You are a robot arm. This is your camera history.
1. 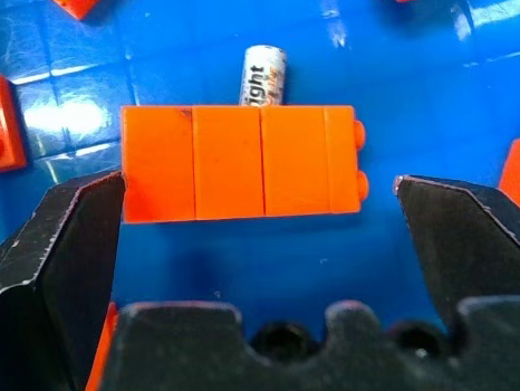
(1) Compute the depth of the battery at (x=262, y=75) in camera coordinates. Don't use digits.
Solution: five inches
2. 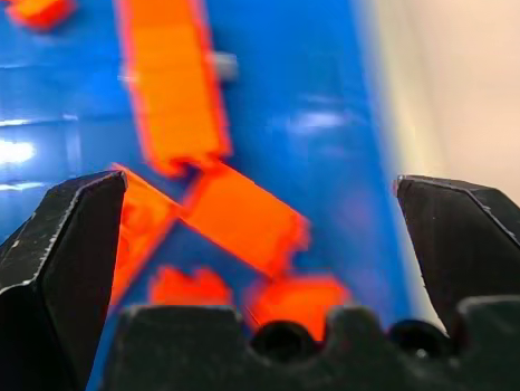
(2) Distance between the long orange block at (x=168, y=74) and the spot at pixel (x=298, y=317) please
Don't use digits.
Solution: four inches
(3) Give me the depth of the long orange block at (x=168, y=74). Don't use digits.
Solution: six inches
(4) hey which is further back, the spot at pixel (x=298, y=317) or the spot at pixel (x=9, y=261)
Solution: the spot at pixel (x=298, y=317)
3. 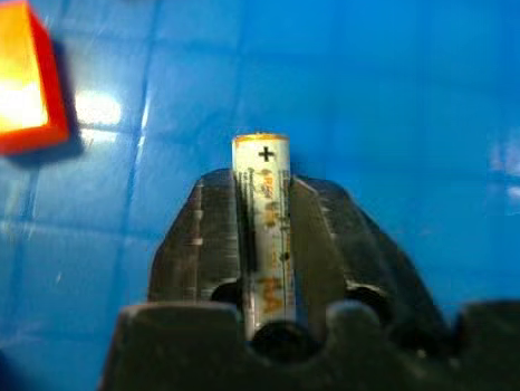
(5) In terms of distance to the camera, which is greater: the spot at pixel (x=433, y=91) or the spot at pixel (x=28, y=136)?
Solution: the spot at pixel (x=433, y=91)
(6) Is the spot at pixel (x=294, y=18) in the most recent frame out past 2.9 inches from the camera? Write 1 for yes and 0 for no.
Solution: 1
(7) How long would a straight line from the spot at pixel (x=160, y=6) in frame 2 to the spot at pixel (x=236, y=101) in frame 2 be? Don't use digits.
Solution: two inches
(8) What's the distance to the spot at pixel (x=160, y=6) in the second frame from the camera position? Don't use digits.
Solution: six inches
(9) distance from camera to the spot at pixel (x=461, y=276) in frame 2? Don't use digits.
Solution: three inches
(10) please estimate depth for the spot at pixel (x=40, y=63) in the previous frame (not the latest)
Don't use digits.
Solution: seven inches
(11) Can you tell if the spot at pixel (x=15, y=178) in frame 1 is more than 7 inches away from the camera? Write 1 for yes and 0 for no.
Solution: 0
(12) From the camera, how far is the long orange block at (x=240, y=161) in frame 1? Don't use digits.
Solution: five inches
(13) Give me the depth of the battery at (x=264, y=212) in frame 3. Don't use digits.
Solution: four inches
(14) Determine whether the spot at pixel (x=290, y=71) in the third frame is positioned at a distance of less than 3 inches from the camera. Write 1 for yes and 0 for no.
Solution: 0
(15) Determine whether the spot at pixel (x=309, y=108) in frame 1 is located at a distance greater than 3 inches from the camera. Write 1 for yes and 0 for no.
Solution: 1
